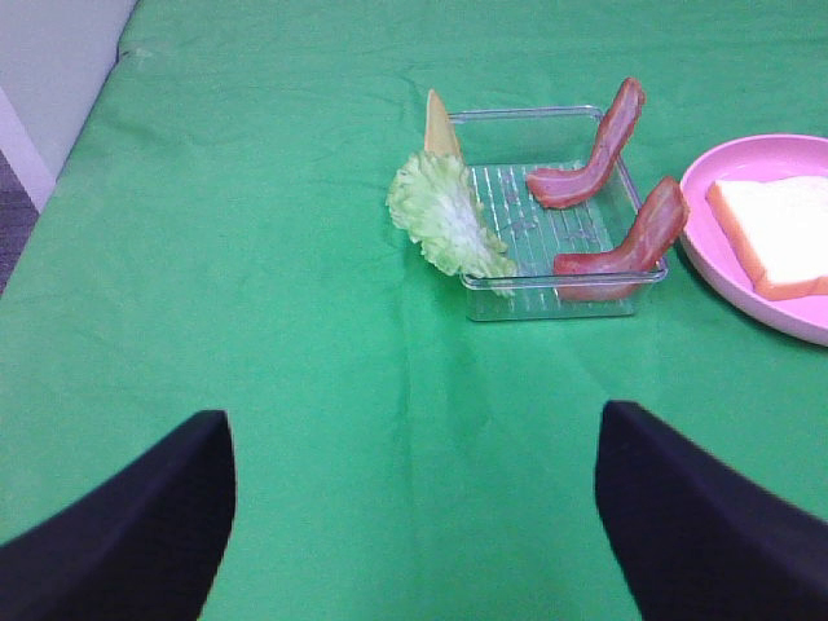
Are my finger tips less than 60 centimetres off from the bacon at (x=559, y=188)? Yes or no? yes
